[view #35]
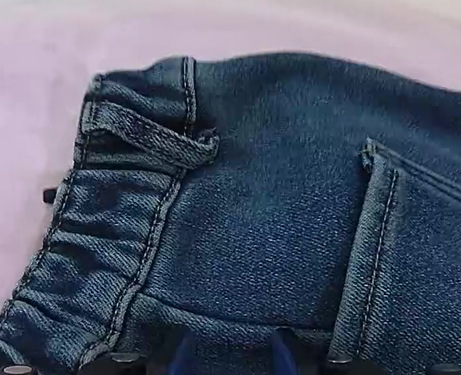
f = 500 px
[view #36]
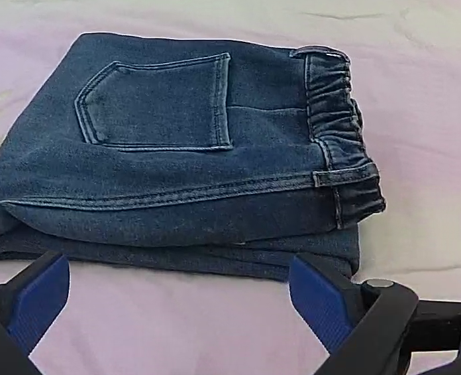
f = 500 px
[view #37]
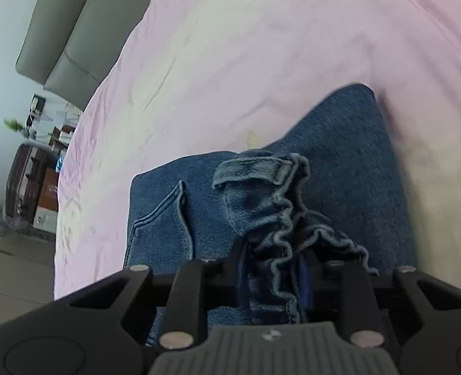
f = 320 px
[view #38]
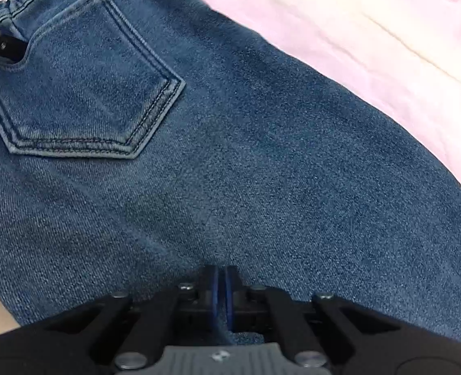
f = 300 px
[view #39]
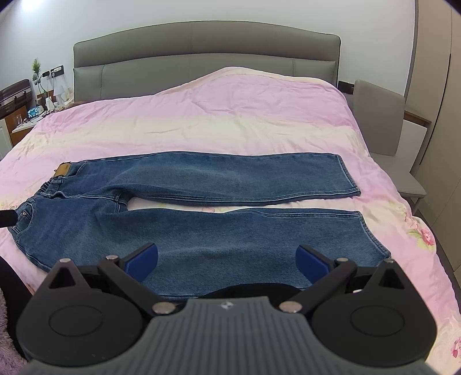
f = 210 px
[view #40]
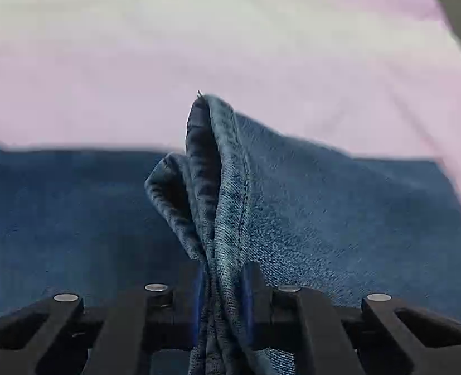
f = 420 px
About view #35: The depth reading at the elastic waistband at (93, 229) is 159 mm.
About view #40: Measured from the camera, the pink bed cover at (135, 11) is 481 mm away.
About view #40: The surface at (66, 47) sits 393 mm from the camera.
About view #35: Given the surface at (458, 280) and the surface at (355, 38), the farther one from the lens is the surface at (355, 38).
